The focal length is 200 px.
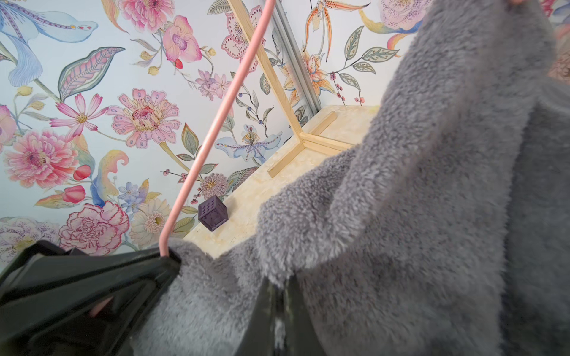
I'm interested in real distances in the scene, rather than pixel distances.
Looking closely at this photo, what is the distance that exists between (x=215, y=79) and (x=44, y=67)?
344 millimetres

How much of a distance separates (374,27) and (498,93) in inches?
17.39

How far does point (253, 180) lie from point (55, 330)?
501 mm

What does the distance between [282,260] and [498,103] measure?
0.116 metres

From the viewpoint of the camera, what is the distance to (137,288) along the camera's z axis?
116 millimetres

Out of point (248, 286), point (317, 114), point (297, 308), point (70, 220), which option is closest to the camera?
point (297, 308)

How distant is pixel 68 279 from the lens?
0.351 feet

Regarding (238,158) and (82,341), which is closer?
(82,341)

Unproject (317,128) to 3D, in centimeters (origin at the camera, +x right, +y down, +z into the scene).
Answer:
(11.4, -11.5, 58.4)

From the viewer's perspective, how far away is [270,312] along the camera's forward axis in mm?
68

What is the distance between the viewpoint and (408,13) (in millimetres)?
371

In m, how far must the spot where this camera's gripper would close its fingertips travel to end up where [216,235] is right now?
0.453

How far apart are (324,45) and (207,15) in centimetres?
32.1

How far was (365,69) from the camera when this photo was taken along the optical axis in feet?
1.663

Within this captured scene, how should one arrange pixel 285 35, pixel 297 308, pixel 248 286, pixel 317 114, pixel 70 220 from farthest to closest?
pixel 317 114 > pixel 285 35 > pixel 70 220 > pixel 248 286 > pixel 297 308

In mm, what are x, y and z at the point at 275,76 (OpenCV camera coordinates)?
(-7, -213, 483)

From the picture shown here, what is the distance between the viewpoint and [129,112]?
1.610ft

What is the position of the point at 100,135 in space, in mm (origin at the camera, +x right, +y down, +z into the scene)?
(-423, -78, 473)

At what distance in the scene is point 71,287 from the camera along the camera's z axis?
0.104 meters

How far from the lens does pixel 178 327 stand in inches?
4.40

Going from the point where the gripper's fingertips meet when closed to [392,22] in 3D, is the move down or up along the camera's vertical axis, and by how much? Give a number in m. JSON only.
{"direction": "up", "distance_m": 0.329}

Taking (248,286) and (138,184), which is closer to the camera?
(248,286)

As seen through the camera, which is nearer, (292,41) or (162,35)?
(162,35)

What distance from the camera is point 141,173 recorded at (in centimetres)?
53.8

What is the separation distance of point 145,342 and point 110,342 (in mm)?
21

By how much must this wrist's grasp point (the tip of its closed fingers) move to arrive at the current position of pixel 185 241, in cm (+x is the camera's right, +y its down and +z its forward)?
(-6.2, -0.7, 3.6)

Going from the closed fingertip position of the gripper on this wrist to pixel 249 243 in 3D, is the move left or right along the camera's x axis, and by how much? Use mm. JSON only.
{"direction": "left", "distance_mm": 18}
